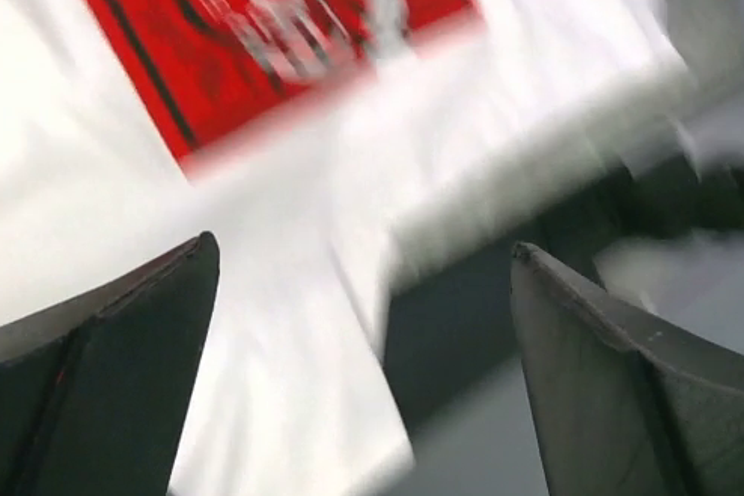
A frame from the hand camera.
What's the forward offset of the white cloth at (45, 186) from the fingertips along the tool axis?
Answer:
Roughly 12 centimeters ahead of the tips.
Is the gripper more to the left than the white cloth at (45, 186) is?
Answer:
No
